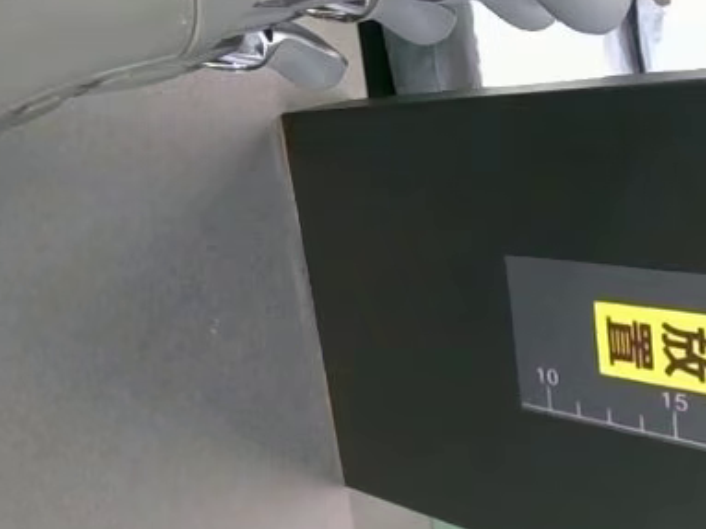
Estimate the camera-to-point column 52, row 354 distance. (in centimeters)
About 23.1 centimetres
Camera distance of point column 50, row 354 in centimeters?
About 23.1 centimetres
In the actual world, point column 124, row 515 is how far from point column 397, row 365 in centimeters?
About 9.7 centimetres
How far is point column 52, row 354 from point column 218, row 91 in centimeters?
About 9.7 centimetres
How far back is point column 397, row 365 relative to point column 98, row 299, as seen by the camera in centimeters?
About 4.0 centimetres
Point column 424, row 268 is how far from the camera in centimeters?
About 25.7 centimetres
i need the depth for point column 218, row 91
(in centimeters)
About 26.5 centimetres
